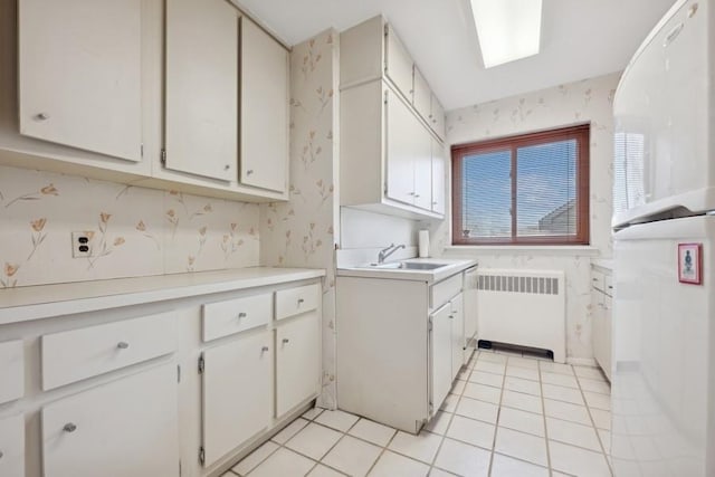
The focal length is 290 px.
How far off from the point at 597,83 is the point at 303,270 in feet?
9.49

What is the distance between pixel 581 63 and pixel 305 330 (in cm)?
284

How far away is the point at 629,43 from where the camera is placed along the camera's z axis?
80.5 inches

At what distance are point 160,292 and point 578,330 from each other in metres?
3.05

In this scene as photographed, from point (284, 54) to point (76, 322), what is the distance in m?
1.83

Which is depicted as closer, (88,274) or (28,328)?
(28,328)

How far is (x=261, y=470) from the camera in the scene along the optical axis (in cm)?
132

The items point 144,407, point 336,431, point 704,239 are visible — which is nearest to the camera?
point 704,239

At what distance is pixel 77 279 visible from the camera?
1.25 meters

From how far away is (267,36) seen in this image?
1784mm

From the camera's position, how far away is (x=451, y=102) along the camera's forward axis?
291cm

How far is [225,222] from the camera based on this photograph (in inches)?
74.2

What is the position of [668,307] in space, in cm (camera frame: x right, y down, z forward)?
(71, 16, 68)

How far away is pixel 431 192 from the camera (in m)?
2.69

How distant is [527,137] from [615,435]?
2552mm

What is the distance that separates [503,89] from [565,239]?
148 centimetres

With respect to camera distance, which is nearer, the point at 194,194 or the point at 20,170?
the point at 20,170

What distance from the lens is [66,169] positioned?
1.16 meters

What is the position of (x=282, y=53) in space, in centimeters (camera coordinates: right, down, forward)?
(-49, -120, 190)

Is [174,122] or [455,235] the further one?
[455,235]

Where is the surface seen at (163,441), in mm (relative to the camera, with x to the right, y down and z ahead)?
(-683, 716, 1038)

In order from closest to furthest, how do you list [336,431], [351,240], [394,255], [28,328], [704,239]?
[704,239], [28,328], [336,431], [351,240], [394,255]

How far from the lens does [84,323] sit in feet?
2.83
